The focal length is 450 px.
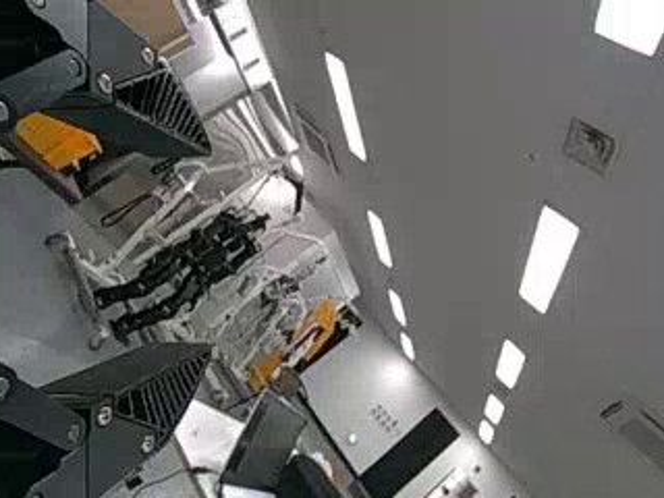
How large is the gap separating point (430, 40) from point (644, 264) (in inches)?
72.71

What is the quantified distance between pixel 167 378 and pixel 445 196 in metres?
3.941

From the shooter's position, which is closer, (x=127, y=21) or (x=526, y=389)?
(x=127, y=21)

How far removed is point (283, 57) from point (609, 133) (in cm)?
402.2

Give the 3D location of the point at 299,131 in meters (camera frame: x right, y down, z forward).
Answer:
(-0.446, -1.662, 6.420)

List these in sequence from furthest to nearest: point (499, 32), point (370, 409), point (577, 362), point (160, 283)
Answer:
point (370, 409), point (577, 362), point (160, 283), point (499, 32)

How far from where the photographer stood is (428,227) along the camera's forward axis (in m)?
4.602

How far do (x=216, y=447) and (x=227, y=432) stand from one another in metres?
0.181

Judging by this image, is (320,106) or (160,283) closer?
(160,283)

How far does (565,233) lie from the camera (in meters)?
2.670

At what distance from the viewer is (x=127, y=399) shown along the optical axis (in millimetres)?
133

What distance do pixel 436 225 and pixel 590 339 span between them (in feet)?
5.647

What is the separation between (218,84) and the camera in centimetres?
541.7

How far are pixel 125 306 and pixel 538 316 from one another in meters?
3.412

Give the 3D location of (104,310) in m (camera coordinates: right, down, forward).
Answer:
(-1.670, 0.452, 3.439)

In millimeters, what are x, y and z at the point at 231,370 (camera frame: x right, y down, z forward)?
(-1213, 1477, 5577)

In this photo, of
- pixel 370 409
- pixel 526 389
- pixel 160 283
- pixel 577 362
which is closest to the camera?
pixel 160 283

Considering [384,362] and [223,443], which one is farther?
[384,362]

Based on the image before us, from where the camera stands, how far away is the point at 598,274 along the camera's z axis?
277.3cm

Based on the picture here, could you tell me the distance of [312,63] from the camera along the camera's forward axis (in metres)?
4.605

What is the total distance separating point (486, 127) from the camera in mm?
2849

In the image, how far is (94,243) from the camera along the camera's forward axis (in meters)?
4.122

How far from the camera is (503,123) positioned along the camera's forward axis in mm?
2675
